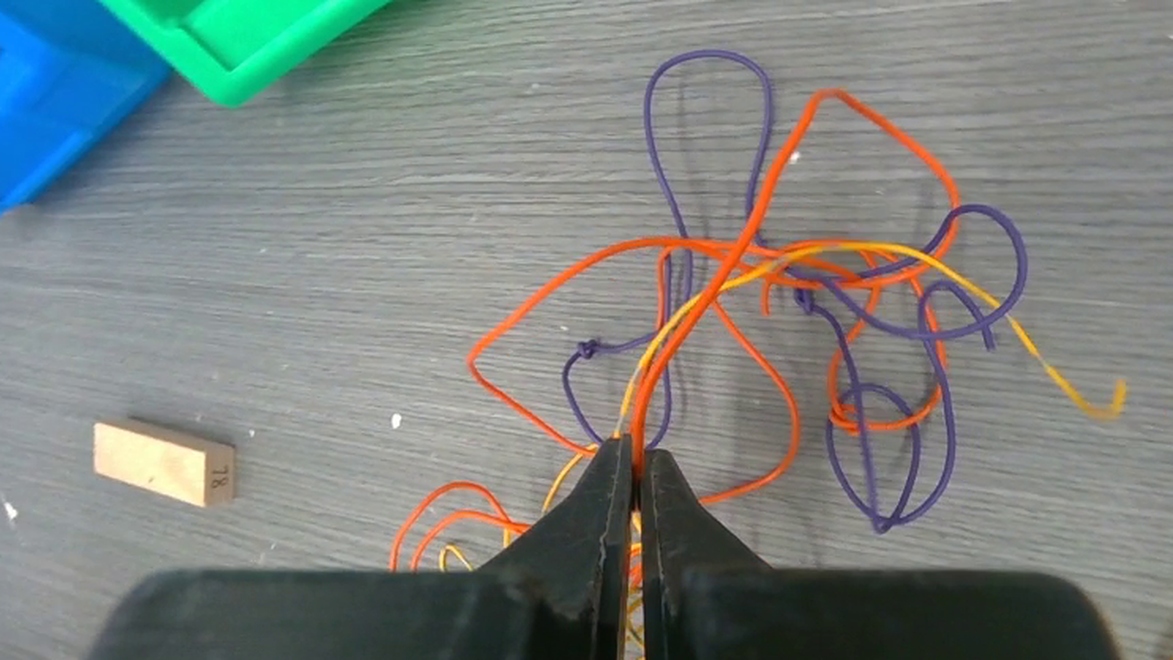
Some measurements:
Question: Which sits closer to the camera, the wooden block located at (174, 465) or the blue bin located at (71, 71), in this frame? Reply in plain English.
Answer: Of the two, the wooden block located at (174, 465) and the blue bin located at (71, 71), the one nearest the camera is the blue bin.

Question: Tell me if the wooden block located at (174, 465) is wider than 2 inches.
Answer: no

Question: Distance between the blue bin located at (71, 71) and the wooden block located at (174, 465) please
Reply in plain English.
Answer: As the crow flies, the blue bin located at (71, 71) to the wooden block located at (174, 465) is 157 millimeters.

